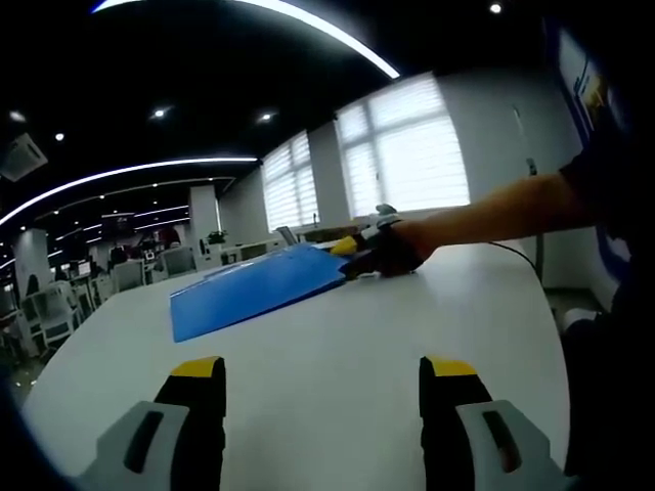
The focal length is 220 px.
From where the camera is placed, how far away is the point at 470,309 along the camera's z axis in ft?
0.675

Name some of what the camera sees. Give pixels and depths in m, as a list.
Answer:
- table (338, 348): 0.193 m

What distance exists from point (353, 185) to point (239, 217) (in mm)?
4042

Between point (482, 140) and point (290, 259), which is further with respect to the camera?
point (482, 140)

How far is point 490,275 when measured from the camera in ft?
0.947

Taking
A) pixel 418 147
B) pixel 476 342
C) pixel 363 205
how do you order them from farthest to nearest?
pixel 363 205, pixel 418 147, pixel 476 342

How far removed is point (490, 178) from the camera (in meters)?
1.641

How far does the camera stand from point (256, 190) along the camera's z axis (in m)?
4.893

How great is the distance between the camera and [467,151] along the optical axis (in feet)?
5.730

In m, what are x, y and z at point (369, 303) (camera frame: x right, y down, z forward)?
(0.063, 0.062, 0.294)

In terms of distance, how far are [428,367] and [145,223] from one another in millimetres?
7256

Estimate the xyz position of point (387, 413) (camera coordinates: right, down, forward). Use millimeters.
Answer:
(38, 95, 104)

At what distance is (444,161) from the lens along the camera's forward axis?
6.490 feet

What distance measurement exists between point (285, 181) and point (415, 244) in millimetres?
4086

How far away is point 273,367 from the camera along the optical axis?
0.566 ft

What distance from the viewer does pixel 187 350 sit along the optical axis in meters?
0.205

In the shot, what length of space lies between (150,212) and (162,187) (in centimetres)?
116.2

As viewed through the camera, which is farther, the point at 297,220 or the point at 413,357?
the point at 297,220
